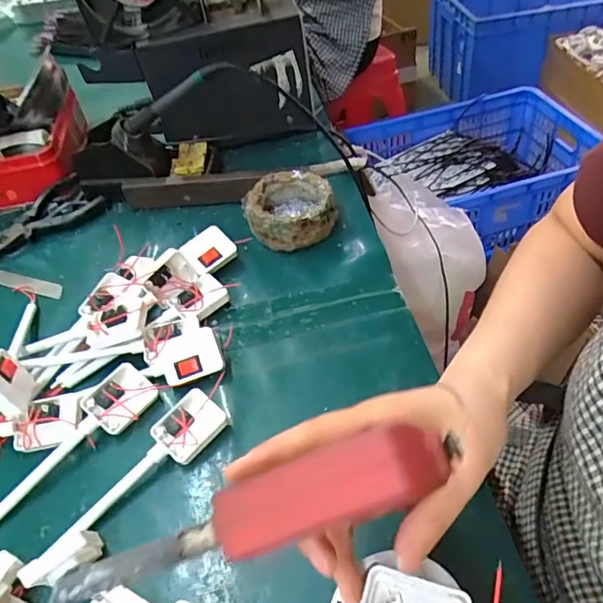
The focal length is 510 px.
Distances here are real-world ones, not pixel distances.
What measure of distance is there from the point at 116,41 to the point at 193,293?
285 millimetres

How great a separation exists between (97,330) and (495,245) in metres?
0.978

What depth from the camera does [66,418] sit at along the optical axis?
15.71 inches

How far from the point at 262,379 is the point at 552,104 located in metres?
1.348

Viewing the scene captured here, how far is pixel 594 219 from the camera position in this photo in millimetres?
329

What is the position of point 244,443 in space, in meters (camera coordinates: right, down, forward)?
(-0.042, 0.107, 0.378)

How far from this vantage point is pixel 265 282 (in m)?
0.487

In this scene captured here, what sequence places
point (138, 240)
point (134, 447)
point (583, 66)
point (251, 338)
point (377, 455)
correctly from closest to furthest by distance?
point (377, 455), point (134, 447), point (251, 338), point (138, 240), point (583, 66)

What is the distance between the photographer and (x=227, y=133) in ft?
2.082

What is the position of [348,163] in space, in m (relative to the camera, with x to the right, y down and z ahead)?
(0.055, -0.158, 0.595)

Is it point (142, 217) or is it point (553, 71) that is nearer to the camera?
point (142, 217)

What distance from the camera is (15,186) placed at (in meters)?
0.606

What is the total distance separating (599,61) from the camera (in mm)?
1547

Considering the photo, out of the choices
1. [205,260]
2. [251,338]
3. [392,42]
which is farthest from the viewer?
[392,42]

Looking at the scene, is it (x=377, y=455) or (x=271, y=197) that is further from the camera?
(x=271, y=197)

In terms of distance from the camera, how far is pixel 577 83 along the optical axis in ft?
5.125

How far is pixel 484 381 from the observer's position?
0.270 meters

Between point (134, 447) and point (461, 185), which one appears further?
point (461, 185)

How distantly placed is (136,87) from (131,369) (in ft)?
1.188

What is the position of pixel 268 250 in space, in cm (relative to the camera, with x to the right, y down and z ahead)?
(-3.3, -5.1, 52.3)

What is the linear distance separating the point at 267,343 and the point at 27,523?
21.6 centimetres

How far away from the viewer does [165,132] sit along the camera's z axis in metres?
0.615

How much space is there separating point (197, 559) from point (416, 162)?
1.171 m
